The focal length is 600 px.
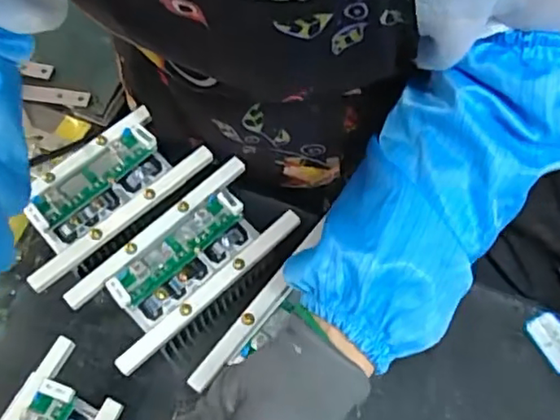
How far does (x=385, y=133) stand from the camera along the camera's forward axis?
37.3 cm

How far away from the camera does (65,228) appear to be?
0.482 m

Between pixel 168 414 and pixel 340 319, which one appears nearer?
pixel 340 319

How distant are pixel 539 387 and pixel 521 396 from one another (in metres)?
0.018

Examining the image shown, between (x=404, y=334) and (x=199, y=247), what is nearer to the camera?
(x=404, y=334)

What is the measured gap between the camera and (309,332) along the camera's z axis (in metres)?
0.344

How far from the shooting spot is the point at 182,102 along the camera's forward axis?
460 mm

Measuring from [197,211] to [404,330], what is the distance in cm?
21.8

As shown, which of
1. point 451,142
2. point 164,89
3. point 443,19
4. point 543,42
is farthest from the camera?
point 164,89

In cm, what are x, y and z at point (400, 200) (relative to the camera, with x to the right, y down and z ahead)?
(6.6, -0.5, 33.2)

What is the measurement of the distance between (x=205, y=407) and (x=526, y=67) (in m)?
0.261

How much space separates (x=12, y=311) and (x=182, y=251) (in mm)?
158

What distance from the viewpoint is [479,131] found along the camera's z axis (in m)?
0.321

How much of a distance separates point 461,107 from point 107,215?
0.303 meters

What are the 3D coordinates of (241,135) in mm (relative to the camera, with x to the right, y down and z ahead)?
(-30, -57, 458)

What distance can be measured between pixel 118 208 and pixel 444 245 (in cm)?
27.9

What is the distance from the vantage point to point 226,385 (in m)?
0.353

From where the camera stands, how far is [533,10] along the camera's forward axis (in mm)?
287

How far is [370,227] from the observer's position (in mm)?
331

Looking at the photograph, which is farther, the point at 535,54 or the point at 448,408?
the point at 448,408

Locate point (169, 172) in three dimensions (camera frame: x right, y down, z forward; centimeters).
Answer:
(-9.4, -3.2, 50.4)

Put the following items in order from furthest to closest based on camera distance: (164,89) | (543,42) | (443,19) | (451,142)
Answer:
(164,89) → (451,142) → (543,42) → (443,19)

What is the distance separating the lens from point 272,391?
1.098ft
